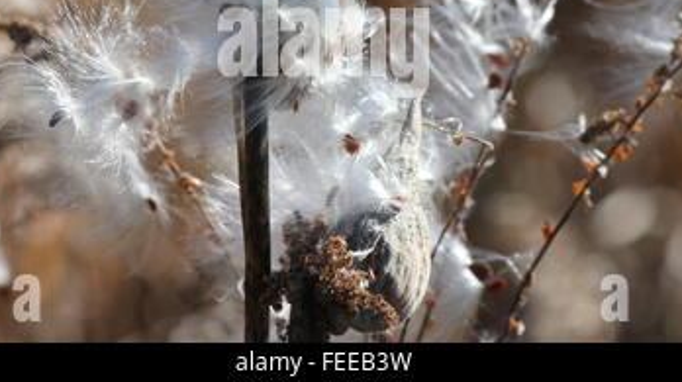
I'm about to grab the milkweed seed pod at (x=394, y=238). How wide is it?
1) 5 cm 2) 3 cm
2
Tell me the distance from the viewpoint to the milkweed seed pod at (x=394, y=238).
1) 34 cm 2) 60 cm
2
